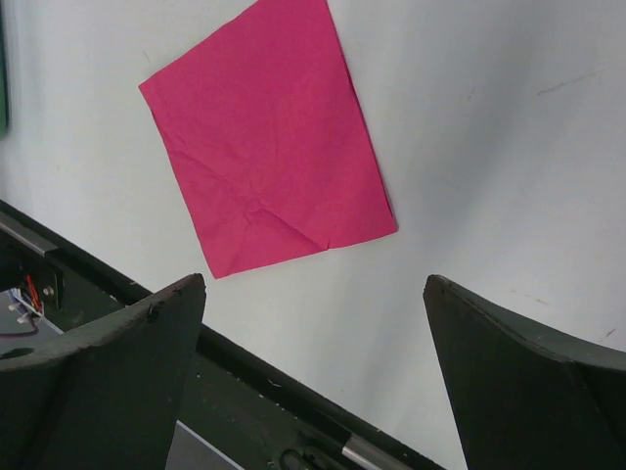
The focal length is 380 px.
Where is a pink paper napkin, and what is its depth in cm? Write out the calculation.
Pixel: (257, 115)
Endpoints: (226, 24), (299, 256)
Apparent size = √((299 - 226)² + (256 - 24)²) = 243 px
Physical size ≈ 20.0 cm
Depth = focal length · physical size / apparent size = 380 · 20.0 / 243 = 31.3 cm
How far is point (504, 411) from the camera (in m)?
0.09
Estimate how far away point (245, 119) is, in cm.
32.4
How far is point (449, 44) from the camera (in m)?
0.24
